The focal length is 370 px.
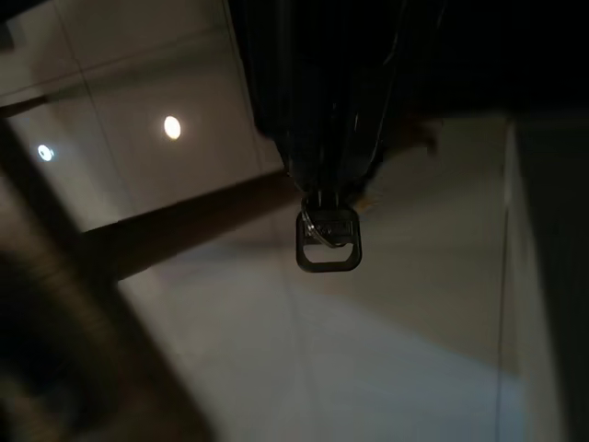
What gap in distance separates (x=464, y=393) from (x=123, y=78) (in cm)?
110.4

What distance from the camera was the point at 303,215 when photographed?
0.12 m

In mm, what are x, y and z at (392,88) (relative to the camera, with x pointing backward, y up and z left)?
(-63, 24, -17)

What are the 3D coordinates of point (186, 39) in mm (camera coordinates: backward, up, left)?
(-814, 424, 242)

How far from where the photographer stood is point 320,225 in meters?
0.12

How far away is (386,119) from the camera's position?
0.220 ft

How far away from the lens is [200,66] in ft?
2.70

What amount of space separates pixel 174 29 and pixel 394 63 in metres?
0.91

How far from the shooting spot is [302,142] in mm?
79

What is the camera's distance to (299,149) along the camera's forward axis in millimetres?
81

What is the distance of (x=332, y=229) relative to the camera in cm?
11.8

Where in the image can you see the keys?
(328, 241)

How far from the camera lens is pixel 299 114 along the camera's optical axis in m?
0.07
